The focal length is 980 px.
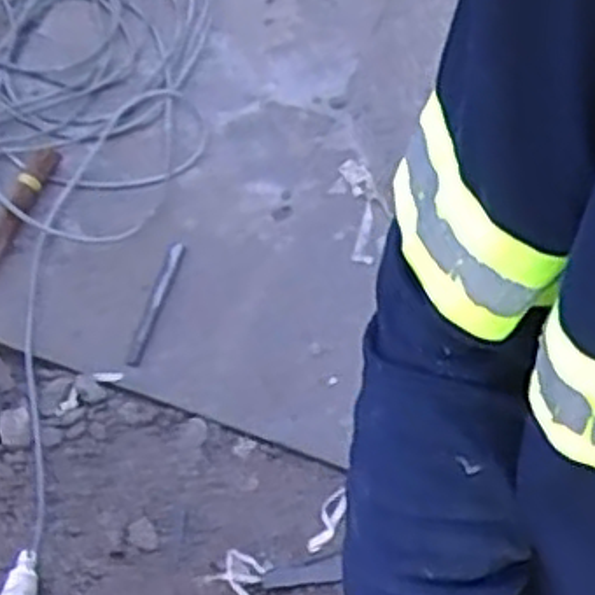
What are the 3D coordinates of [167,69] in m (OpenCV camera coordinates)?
(-0.223, -0.389, 1.672)

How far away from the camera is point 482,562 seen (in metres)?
0.39

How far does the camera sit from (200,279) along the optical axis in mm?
1508

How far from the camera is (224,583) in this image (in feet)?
4.36

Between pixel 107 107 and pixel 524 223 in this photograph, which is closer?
pixel 524 223

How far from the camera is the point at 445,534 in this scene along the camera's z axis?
0.38 metres

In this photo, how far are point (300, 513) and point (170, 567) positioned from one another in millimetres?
195

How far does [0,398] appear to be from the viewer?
1424 mm

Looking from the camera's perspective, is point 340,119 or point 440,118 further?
point 340,119

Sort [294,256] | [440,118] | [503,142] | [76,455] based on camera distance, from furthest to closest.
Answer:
[294,256], [76,455], [440,118], [503,142]

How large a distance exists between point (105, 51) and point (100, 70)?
0.136ft

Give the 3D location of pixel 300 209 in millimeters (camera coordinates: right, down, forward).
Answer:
(4, -143, 1585)

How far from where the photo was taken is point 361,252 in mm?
1550

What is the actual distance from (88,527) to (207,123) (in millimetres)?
689

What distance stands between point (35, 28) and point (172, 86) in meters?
0.28

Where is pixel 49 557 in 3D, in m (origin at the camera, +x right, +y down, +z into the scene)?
(-0.345, 0.362, 1.338)

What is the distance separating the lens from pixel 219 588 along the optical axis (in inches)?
52.26

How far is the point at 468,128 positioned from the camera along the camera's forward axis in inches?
13.42

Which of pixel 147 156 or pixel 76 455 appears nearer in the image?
pixel 76 455

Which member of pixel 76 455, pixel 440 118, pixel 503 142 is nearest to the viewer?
pixel 503 142

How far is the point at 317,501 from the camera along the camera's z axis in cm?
137.6

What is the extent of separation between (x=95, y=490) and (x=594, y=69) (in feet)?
3.99

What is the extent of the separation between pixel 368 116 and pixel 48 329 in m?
0.64
